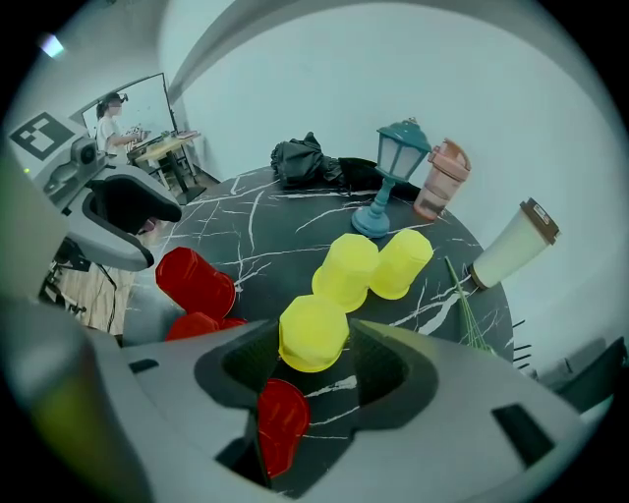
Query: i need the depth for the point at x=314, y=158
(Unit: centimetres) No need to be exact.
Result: It's 34cm away.
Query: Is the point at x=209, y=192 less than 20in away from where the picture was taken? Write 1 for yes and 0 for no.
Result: 1
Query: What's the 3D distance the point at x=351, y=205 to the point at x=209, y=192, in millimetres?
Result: Roughly 359mm.
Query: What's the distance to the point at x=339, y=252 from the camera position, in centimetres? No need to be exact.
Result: It's about 13cm away.
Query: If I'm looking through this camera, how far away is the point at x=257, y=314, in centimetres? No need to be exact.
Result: 16cm from the camera.
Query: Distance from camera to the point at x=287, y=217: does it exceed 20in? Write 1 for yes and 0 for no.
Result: 0
